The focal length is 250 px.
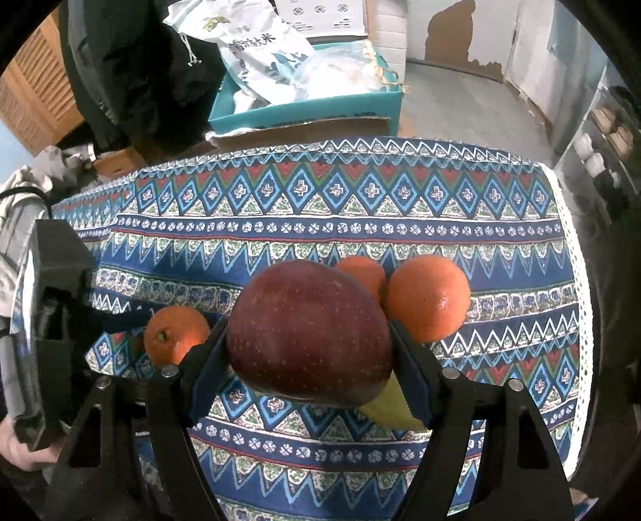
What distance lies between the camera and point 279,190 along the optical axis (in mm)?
248

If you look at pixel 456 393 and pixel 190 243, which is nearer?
pixel 456 393

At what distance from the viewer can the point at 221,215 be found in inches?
10.20

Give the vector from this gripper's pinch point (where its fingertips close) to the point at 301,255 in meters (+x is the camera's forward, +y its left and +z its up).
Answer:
(0.104, 0.009, 0.040)

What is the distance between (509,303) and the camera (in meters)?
0.175

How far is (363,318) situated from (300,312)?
2.2cm

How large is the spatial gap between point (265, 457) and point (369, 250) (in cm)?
20.9

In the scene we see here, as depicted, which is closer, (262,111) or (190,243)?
(190,243)

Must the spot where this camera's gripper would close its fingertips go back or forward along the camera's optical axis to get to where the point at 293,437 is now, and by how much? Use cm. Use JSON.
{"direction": "forward", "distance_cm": 3.5}

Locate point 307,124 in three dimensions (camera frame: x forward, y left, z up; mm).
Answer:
(388, 4, 236)

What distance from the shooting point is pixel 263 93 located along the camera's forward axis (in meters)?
0.391

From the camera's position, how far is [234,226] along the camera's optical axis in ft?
0.831

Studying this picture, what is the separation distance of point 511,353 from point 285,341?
8.46 inches

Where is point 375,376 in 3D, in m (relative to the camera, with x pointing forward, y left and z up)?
(0.082, -0.024, -0.043)

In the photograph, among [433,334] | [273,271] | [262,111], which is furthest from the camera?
[262,111]

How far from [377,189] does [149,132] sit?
576mm

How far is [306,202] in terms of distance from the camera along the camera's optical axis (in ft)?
0.799

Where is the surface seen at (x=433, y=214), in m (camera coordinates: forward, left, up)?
(0.224, -0.124, 0.045)

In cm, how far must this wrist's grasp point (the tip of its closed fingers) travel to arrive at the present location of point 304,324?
5.3

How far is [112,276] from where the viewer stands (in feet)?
0.761

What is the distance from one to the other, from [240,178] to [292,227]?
0.086 metres

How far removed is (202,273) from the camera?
0.238 metres

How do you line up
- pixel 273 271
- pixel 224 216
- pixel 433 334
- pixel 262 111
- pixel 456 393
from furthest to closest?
pixel 262 111 > pixel 224 216 > pixel 433 334 > pixel 273 271 > pixel 456 393

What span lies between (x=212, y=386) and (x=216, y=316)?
0.497ft

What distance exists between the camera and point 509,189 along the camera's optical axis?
0.670ft

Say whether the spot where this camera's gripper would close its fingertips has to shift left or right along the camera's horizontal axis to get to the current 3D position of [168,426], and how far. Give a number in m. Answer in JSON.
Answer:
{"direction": "left", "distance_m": 0.040}

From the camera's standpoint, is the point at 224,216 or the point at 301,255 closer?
the point at 301,255
